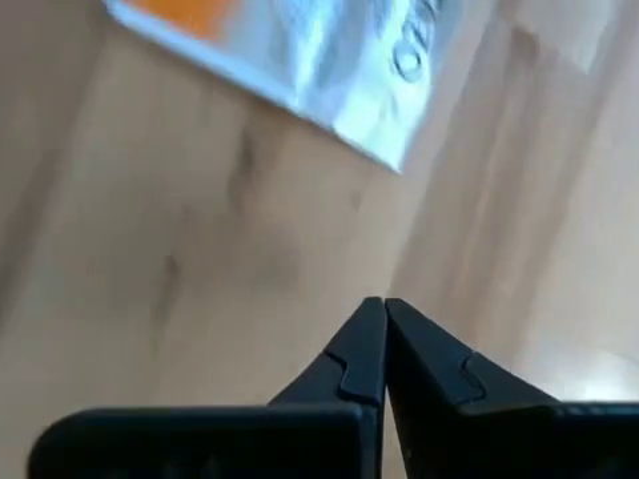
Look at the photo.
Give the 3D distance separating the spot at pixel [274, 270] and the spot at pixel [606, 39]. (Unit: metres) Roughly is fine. Best guess: 0.14 metres.
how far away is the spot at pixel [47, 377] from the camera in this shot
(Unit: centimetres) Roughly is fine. Estimated at 10 centimetres.
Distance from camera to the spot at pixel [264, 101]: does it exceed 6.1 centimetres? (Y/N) Y
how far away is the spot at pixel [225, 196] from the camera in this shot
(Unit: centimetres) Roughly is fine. About 11 centimetres from the camera.
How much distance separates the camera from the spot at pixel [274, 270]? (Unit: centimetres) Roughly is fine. It's 12 centimetres away.
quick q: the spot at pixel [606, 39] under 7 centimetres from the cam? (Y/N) N
